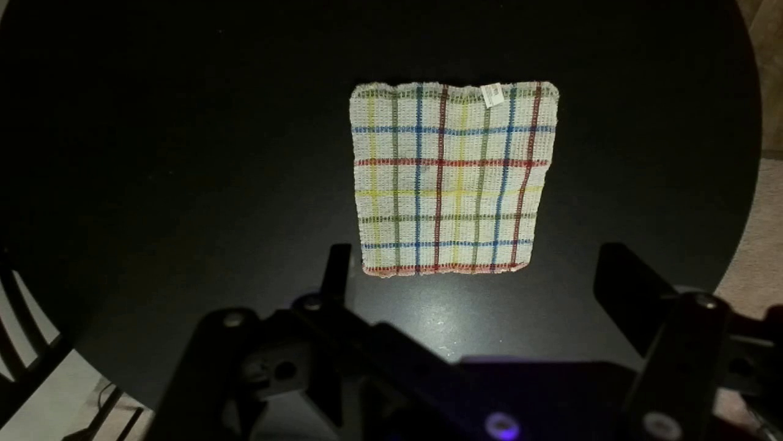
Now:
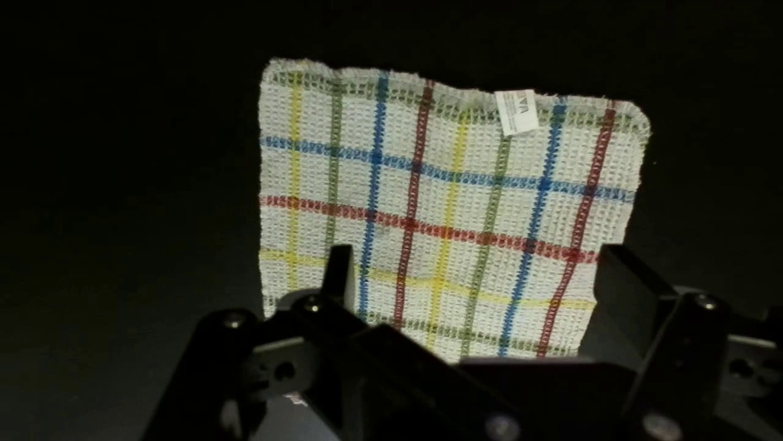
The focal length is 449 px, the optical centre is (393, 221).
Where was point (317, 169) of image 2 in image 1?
[386, 140]
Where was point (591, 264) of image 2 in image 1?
[538, 166]
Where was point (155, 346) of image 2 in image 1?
[291, 263]
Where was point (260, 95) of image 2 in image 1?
[350, 105]
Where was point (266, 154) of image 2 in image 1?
[355, 137]
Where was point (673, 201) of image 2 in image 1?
[574, 127]
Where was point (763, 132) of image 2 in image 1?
[611, 87]
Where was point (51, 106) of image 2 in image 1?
[218, 129]
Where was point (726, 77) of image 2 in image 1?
[591, 63]
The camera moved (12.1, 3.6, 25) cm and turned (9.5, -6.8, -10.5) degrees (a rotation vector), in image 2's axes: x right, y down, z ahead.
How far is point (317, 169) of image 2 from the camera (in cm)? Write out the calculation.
Match in image 1: (386, 140)
Lens distortion: small
Without the rotation = (386, 140) rotated by (-9.5, 6.8, 10.5) degrees = (447, 220)
Disparity in x = 447 − 317 = 130 px
Pixels from centre = 447 − 393 = 54 px
Depth = (focal length × move right − pixels from centre × move ahead) ÷ disparity = (449 × 12.1 − 54 × 25) ÷ 130 = (5432.9 − 1350) ÷ 130 = 4082.9 ÷ 130 = 31.4 cm
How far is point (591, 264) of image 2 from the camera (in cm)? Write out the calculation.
Match in image 1: (538, 166)
Lens distortion: small
Without the rotation = (538, 166) rotated by (-9.5, 6.8, 10.5) degrees = (600, 273)
Disparity in x = 600 − 591 = 9 px, too small to triangulate
Depth ≈ 30.9 cm
